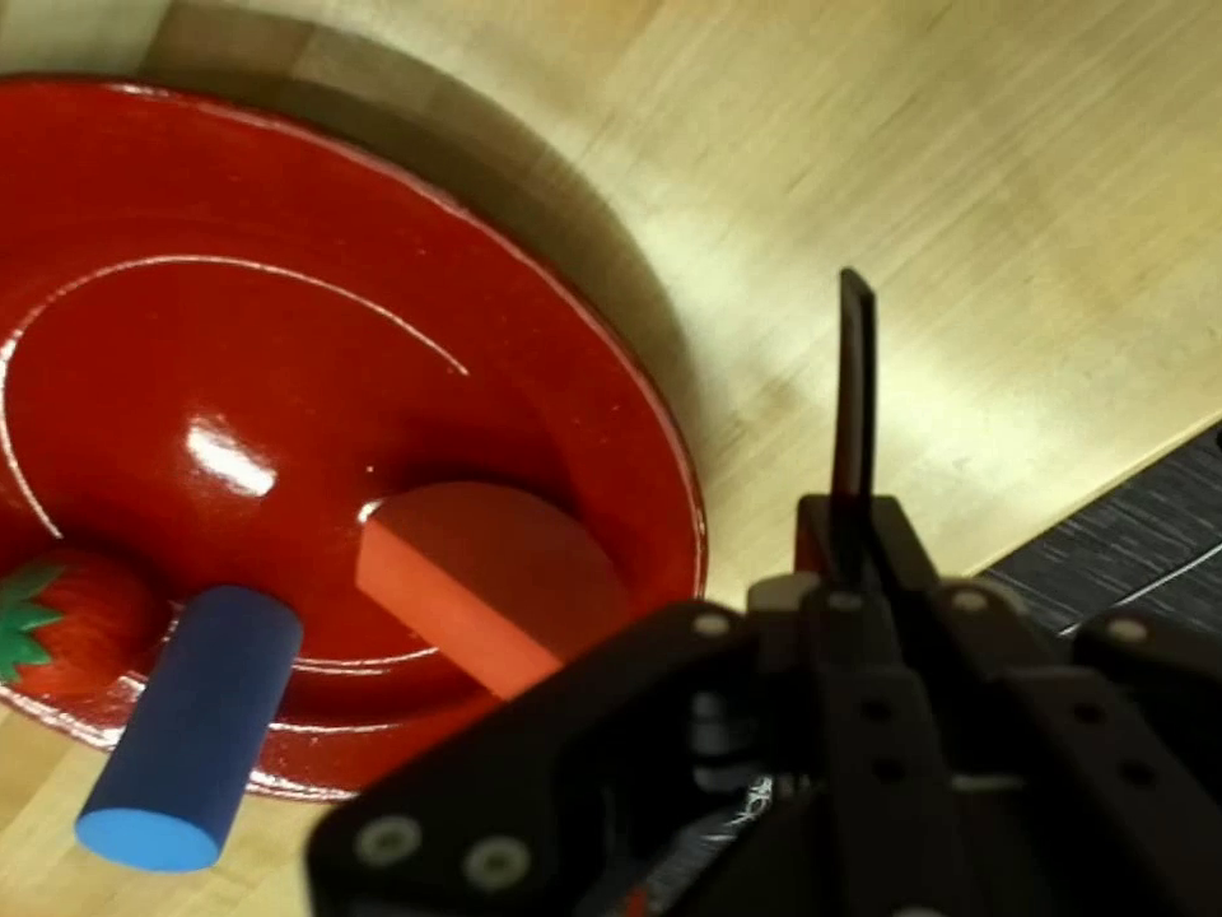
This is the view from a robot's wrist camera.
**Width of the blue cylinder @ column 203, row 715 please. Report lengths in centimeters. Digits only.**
3.9

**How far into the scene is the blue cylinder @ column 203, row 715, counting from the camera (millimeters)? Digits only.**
275

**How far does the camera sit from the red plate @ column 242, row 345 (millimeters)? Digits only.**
249

